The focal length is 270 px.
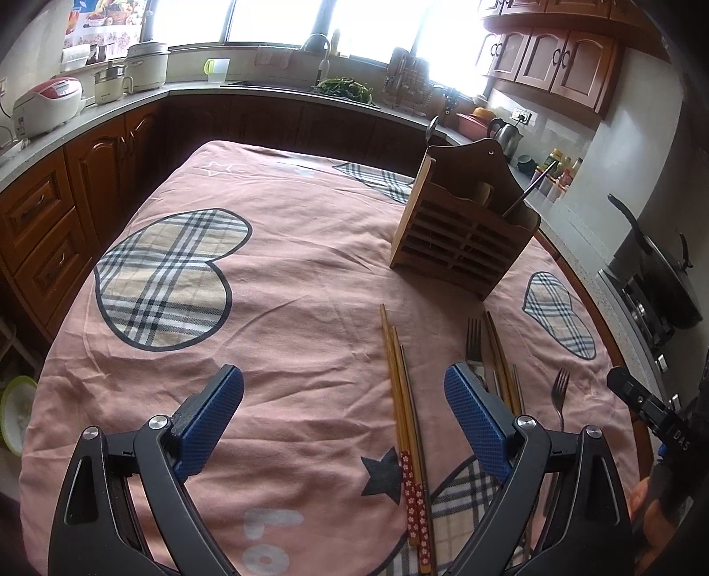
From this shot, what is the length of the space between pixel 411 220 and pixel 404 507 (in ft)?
0.883

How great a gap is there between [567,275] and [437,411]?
1.852 feet

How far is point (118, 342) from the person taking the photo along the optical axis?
0.542 ft

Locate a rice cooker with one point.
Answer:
[47, 107]

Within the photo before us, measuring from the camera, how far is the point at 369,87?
1.365m

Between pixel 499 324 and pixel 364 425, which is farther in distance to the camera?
pixel 499 324

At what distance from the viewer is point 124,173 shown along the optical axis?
80.6 centimetres

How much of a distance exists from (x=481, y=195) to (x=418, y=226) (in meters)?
0.082

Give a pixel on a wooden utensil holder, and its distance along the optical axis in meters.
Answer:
(465, 231), 0.274 meters

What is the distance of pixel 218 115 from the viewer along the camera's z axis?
1023 millimetres

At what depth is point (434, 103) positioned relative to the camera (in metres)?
1.317

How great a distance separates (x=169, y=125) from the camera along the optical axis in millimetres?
1004

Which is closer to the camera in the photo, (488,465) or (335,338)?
(488,465)

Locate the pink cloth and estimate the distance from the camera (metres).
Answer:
[288,275], 0.269 metres

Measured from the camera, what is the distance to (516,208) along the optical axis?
280 millimetres

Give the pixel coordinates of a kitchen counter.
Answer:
[275,91]

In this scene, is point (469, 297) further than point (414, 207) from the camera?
Yes

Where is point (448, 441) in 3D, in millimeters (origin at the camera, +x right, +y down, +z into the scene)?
(88, 123, 188)

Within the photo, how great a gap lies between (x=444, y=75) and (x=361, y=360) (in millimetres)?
2124

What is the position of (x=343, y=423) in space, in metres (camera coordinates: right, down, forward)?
(0.002, 0.095, 0.180)

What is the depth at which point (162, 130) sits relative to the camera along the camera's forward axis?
982 mm

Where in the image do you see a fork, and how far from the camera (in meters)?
(474, 344), 0.269 meters
